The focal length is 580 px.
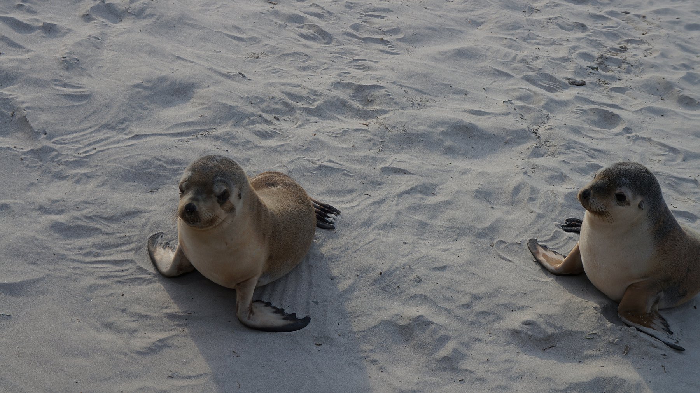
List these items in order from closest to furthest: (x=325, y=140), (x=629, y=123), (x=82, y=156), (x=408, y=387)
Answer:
(x=408, y=387)
(x=82, y=156)
(x=325, y=140)
(x=629, y=123)

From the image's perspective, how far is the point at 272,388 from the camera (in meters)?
3.11

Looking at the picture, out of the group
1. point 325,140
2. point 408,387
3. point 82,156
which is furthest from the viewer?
point 325,140

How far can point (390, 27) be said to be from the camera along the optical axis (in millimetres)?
7754

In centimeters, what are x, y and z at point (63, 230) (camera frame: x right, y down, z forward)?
(-193, 23, 388)

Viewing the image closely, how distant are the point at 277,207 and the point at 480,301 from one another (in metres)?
1.55

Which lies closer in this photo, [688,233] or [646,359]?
[646,359]

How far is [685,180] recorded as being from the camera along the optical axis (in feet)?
18.7

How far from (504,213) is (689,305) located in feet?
4.93

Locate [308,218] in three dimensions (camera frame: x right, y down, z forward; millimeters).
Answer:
(-306, 160, 4230)

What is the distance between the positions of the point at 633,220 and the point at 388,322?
1.83m

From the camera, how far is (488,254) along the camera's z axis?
4.44 m

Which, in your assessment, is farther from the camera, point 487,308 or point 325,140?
point 325,140

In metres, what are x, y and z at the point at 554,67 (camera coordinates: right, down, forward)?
(2.68, -1.70, 7.56)

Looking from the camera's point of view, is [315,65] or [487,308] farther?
[315,65]

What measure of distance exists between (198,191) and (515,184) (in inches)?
121

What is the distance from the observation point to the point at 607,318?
3941 millimetres

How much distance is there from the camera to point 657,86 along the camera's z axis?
7.46 meters

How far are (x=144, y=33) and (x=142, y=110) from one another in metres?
1.53

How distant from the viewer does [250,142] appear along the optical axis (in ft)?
17.0

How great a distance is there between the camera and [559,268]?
4293 millimetres

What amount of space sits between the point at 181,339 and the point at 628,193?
3.00m

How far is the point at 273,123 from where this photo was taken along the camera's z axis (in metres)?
5.54
